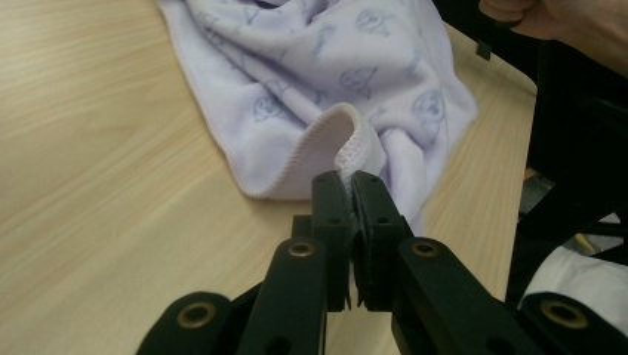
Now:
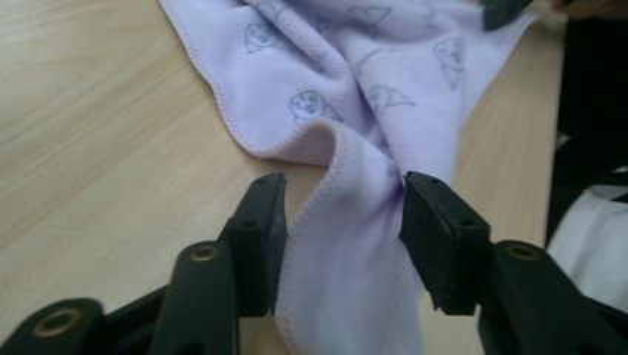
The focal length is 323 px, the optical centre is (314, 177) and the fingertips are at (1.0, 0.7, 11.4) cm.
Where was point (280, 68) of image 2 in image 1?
[282, 134]
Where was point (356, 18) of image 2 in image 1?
[348, 84]
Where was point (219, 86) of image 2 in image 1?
[232, 152]
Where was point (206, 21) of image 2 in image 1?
[224, 96]
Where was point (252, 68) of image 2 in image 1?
[259, 135]
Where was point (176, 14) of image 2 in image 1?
[200, 91]
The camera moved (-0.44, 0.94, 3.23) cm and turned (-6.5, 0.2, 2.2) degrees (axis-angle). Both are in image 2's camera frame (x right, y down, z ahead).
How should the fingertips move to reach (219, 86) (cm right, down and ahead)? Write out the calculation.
Same point in image 1: (232, 152)
Lens distortion: small
Corrected for the turn = (232, 152) rotated by (6.5, -0.2, -2.2) degrees = (228, 118)
Disparity in y = 118 − 86 = 32 px
Pixels from centre = 118 − 177 = -59 px
Depth = (focal length × move down − pixels from centre × move ahead) ÷ disparity = (323 × 0.94 − (-59) × 3.23) ÷ 32 = (303.62 − (-190.57)) ÷ 32 = 494.19 ÷ 32 = 15.4 cm
Right of the camera = (x − centre x) × depth ÷ focal length = (219 − 314) × 15.4 ÷ 323 = -4.5 cm
Down from the camera = (y − centre y) × depth ÷ focal length = (86 − 177) × 15.4 ÷ 323 = -4.3 cm
Offset = (right, down, depth) − fingertips = (-4.5, -4.3, 15.4) − (1.0, 0.7, 11.4) = (-5.5, -5.0, 4.0) cm
Between the fingers? no
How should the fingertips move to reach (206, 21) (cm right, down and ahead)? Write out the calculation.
Same point in image 1: (224, 96)
Lens distortion: small
Corrected for the turn = (224, 96) rotated by (6.5, -0.2, -2.2) degrees = (216, 59)
Disparity in y = 59 − 21 = 38 px
Pixels from centre = 59 − 177 = -118 px
Depth = (focal length × move down − pixels from centre × move ahead) ÷ disparity = (323 × 0.94 − (-118) × 3.23) ÷ 38 = (303.62 − (-381.14)) ÷ 38 = 684.76 ÷ 38 = 18.0 cm
Right of the camera = (x − centre x) × depth ÷ focal length = (206 − 314) × 18.0 ÷ 323 = -6.0 cm
Down from the camera = (y − centre y) × depth ÷ focal length = (21 − 177) × 18.0 ÷ 323 = -8.7 cm
Offset = (right, down, depth) − fingertips = (-6.0, -8.7, 18.0) − (1.0, 0.7, 11.4) = (-7.0, -9.4, 6.6) cm
Between the fingers? no
